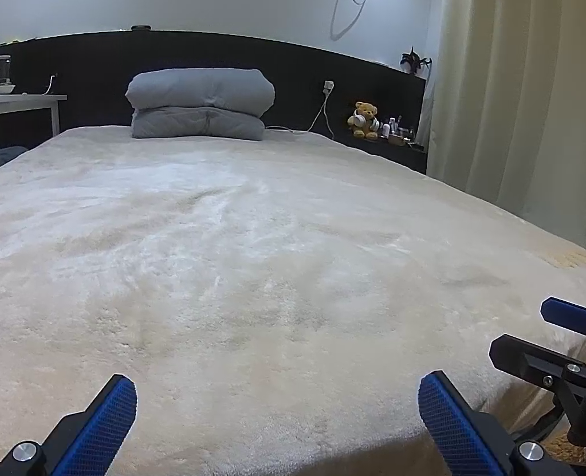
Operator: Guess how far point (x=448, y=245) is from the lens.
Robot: About 51.4 centimeters.
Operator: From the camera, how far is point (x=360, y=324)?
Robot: 31.0 centimeters from the camera.
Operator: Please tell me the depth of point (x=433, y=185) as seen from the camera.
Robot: Its depth is about 104.0 centimeters.
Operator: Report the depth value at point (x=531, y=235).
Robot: Its depth is about 68.8 centimeters.
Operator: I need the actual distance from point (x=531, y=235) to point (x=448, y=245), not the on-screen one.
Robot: About 35.7 centimeters, straight-line.
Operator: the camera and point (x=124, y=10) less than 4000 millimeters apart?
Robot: Yes
